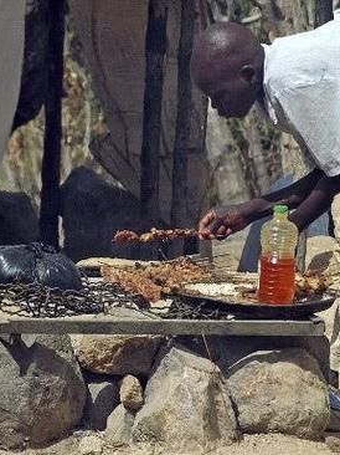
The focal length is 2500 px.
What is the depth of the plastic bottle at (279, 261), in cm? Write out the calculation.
Opposite edges: (280, 204), (275, 305)
Actual span ≈ 35.2 cm
Span in pixels = sqrt((280 - 275)^2 + (305 - 204)^2) = 101 px
Distance = focal length * actual span / span in pixels = 2500 * 35.2 / 101 = 871.3 cm
